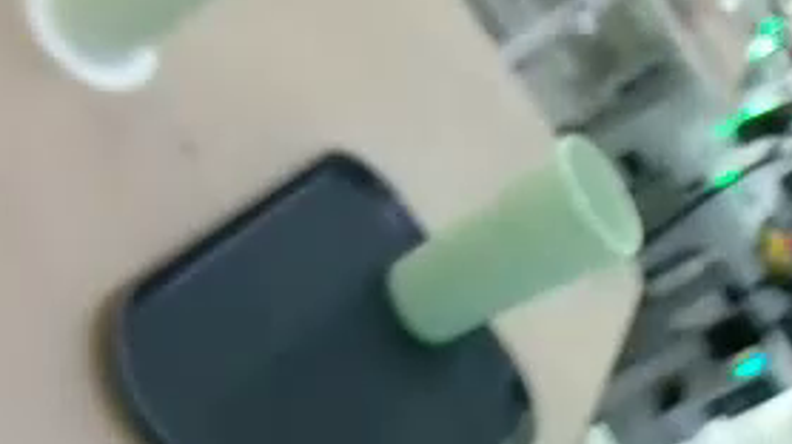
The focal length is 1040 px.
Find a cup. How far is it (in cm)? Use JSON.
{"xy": [565, 223], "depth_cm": 64.1}
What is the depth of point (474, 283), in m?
0.68
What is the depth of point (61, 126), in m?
0.51
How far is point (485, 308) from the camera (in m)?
0.70
